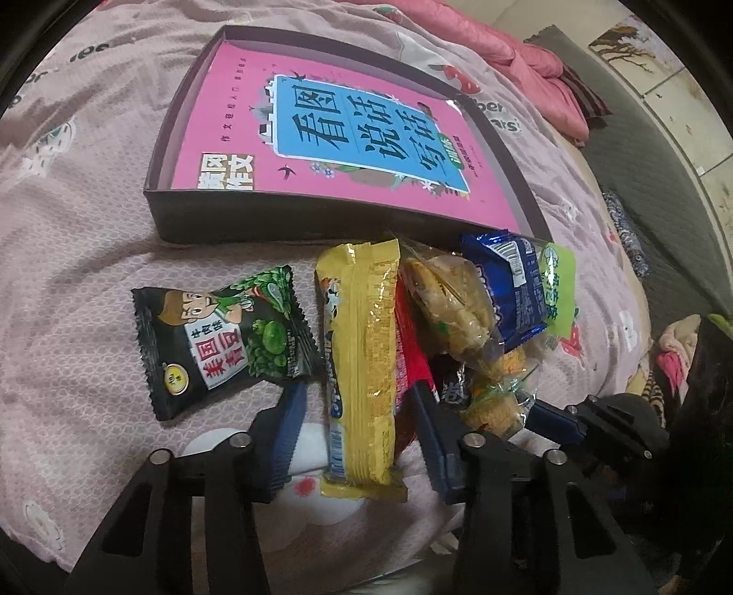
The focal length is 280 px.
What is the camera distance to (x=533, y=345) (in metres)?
0.189

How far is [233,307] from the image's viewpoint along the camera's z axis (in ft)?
0.321

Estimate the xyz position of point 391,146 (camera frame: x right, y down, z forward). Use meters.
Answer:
(0.024, -0.129, 0.191)

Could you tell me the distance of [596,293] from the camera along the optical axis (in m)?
0.282

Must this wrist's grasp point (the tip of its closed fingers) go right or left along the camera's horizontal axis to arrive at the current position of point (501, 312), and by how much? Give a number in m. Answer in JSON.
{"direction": "right", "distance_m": 0.076}

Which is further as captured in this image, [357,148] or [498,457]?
[357,148]

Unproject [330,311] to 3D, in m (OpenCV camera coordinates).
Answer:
(-0.012, -0.001, 0.115)

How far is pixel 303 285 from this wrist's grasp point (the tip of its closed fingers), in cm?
5.5

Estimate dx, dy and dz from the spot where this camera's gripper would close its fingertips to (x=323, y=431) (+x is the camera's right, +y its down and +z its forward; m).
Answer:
(-0.016, 0.017, -0.015)

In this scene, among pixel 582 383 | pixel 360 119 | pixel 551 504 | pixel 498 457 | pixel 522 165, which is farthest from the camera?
pixel 522 165

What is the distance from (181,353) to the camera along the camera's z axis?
8.7cm

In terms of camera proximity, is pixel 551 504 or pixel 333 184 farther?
pixel 333 184

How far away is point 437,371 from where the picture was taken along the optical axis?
132mm

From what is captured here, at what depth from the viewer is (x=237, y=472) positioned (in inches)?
2.52

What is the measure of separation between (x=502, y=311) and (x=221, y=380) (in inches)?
5.44

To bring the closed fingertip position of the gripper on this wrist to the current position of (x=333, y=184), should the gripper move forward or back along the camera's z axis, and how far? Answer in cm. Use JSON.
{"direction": "forward", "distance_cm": 2.4}

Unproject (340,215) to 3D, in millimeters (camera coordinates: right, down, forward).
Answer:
(-9, -45, 124)

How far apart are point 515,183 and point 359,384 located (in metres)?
0.270

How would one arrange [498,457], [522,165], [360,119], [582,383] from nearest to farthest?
1. [498,457]
2. [360,119]
3. [582,383]
4. [522,165]

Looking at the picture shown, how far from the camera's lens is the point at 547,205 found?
302 mm

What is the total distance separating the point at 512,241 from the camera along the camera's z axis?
147mm

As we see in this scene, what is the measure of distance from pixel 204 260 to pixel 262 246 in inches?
1.14

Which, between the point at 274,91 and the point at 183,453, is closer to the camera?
the point at 183,453

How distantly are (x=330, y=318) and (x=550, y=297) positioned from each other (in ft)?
0.537

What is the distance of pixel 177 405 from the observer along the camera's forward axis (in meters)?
0.084

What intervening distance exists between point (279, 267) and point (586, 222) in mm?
514

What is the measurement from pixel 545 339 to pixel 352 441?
162 mm
